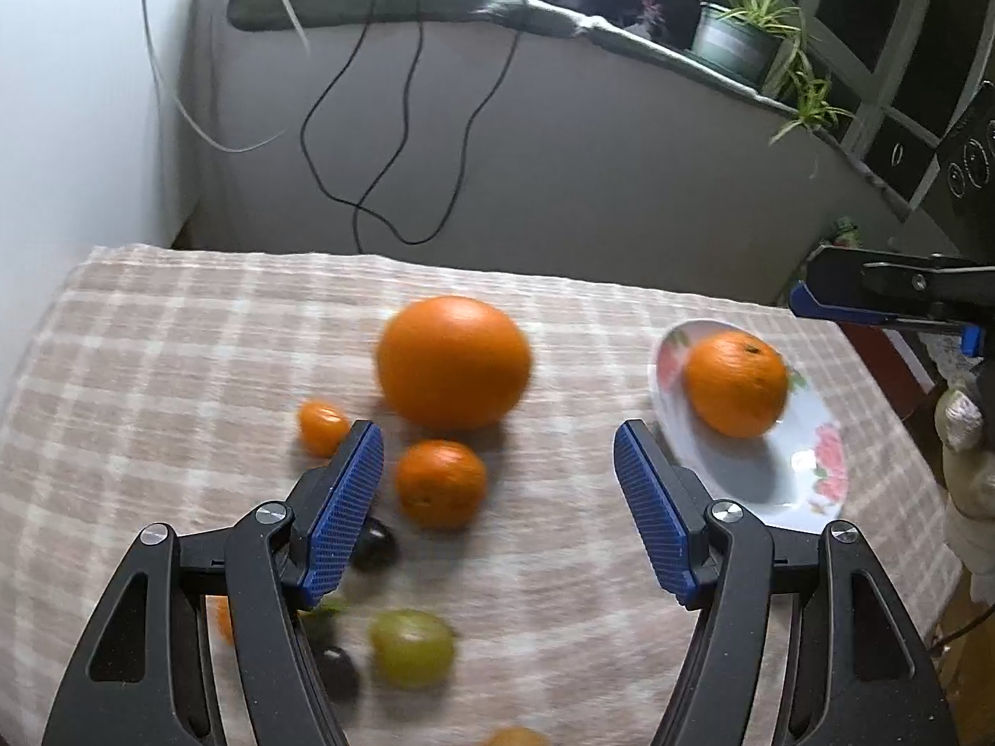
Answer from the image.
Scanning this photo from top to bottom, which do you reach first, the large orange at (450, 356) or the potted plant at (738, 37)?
the potted plant
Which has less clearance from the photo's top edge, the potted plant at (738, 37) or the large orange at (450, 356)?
the potted plant
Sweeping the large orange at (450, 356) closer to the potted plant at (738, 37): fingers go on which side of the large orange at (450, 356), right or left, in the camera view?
left
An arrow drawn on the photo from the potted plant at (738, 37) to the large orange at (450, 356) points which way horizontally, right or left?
left
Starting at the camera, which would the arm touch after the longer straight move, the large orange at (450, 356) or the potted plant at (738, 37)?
the potted plant
